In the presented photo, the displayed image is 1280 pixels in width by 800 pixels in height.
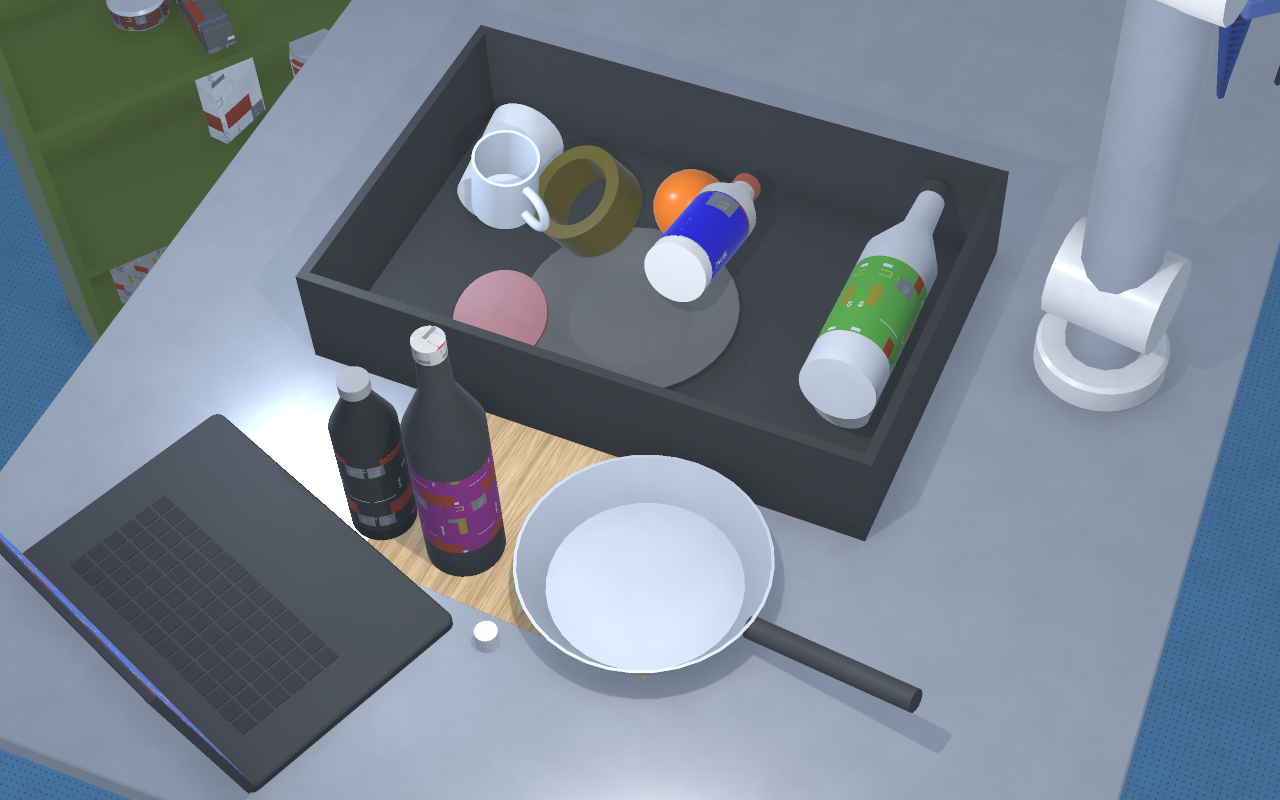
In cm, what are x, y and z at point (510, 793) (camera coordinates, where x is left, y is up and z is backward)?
(11.3, -34.2, -172.6)

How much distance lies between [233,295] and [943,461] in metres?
0.76

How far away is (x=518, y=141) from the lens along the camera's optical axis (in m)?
2.02

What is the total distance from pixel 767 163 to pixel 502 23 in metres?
0.42

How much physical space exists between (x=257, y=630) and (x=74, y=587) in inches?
7.34

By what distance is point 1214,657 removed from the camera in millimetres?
2774

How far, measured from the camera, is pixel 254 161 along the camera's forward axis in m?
2.23

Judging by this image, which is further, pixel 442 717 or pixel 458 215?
pixel 458 215

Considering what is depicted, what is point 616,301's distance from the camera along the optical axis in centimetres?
206.6

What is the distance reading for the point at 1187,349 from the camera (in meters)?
2.01

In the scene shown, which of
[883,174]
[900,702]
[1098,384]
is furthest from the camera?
[883,174]

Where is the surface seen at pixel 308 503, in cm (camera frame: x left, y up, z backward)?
(31.9, -10.0, -191.3)

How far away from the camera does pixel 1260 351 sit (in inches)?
122.53

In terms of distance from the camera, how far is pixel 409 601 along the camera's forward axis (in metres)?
1.84

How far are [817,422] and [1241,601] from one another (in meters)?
1.13

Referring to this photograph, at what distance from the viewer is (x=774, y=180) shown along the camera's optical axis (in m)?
2.15

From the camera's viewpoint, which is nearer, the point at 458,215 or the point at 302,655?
the point at 302,655

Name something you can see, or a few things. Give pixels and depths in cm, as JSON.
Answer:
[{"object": "plate", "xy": [633, 315], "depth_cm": 205.3}, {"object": "coaster", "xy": [505, 306], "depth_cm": 202.9}]
